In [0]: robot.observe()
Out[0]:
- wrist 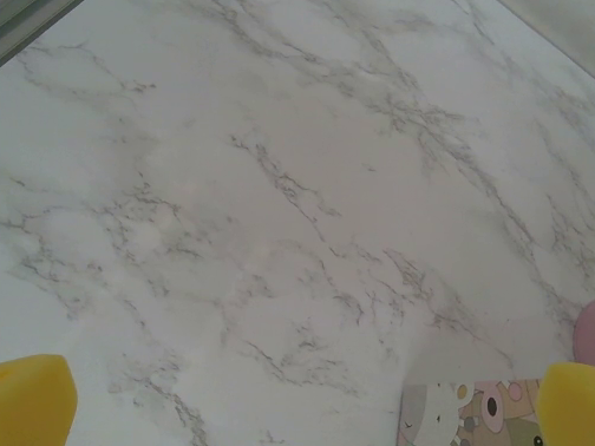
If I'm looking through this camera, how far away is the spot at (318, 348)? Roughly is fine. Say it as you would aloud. Twelve inches.
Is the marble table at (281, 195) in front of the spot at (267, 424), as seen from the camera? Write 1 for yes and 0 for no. 0
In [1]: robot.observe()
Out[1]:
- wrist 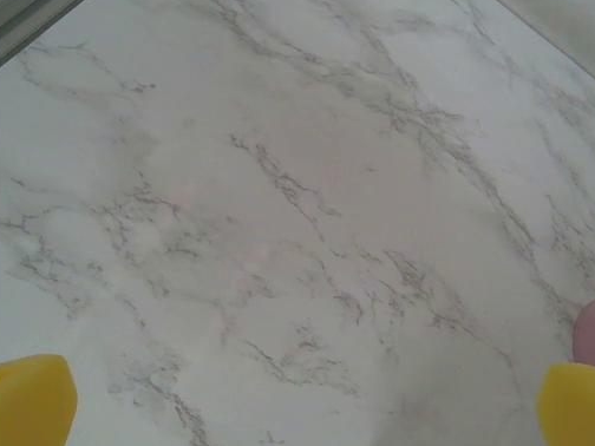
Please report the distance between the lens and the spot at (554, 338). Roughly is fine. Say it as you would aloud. Fourteen inches.
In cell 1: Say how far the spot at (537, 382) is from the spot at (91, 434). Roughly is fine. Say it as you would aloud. Twelve inches.
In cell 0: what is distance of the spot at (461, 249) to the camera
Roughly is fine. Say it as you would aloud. Fourteen inches.
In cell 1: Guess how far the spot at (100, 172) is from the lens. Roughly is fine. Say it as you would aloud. Twelve inches.
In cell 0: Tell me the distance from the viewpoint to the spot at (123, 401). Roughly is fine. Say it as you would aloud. Ten inches.
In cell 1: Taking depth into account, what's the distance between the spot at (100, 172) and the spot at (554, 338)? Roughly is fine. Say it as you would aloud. Fourteen inches.
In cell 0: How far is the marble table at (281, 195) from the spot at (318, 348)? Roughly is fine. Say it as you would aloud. Four inches.
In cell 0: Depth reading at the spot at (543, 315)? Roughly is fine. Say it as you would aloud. Fifteen inches.
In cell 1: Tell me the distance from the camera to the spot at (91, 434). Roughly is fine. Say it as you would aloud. Ten inches.
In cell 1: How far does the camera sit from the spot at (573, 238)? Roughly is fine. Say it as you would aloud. Sixteen inches.
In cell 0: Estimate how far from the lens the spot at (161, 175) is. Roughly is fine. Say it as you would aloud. Twelve inches.
